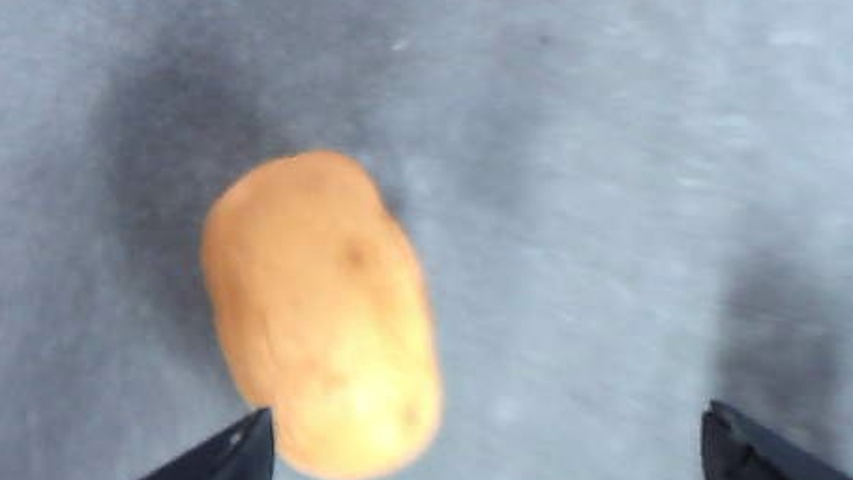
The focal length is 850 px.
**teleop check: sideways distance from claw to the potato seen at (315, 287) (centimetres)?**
Left: 4.6 centimetres

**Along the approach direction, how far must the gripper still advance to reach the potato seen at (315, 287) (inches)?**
Around 3.7 inches

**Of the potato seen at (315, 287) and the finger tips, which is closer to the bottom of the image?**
The finger tips

